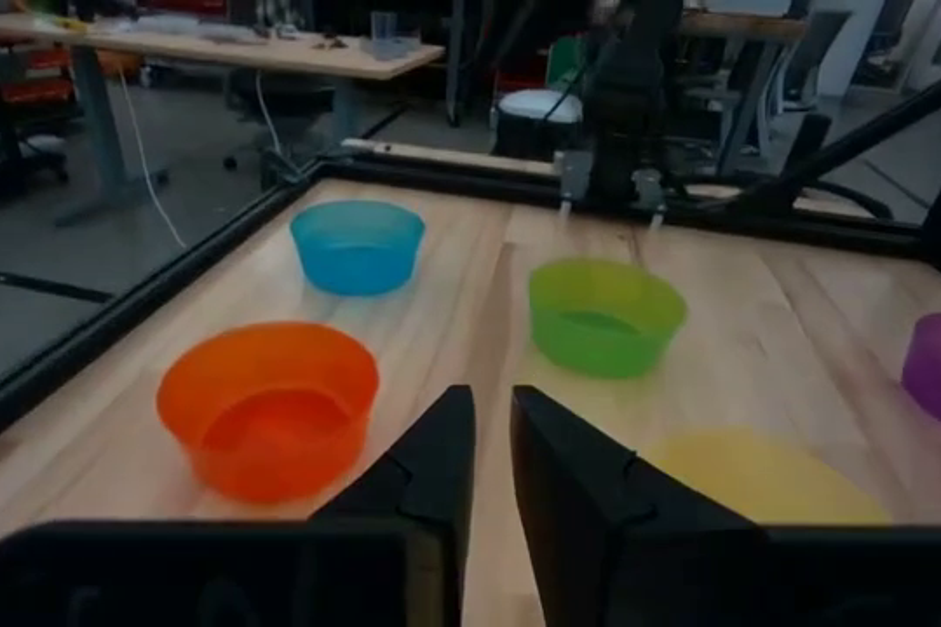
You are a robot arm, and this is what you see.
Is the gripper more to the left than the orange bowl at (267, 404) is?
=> no
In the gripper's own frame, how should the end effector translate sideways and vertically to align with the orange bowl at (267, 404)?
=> left 5.2 in, down 4.9 in
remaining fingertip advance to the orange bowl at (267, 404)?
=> around 9.1 in
